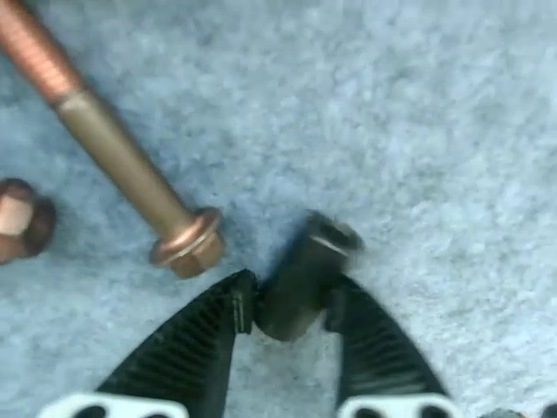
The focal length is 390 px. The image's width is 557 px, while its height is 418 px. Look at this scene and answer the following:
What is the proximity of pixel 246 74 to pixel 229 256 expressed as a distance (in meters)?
0.05

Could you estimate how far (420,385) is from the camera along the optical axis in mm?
80

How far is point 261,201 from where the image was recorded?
0.335 ft

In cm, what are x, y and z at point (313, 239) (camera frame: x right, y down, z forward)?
(0.7, 0.8, 10.1)

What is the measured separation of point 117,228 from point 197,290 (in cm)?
2.9

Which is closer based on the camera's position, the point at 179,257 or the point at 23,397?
the point at 179,257

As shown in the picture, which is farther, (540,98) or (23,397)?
(23,397)

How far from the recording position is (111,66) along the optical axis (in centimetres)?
8.1

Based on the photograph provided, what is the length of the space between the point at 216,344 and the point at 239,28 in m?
0.07

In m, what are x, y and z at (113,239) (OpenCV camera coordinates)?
(-0.046, 0.008, 0.104)

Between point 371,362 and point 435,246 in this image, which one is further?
point 435,246

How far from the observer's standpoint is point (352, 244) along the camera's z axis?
106mm

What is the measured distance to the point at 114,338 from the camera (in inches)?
4.84

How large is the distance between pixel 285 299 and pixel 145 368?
40 mm

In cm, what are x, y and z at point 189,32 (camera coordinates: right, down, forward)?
(-2.0, -3.5, 7.9)

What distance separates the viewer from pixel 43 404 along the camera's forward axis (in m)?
0.14

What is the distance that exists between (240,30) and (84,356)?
11.0cm

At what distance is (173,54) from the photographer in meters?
0.08

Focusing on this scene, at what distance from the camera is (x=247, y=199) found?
10.1cm

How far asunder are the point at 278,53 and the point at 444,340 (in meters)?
0.11

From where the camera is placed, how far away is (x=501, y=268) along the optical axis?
123 millimetres
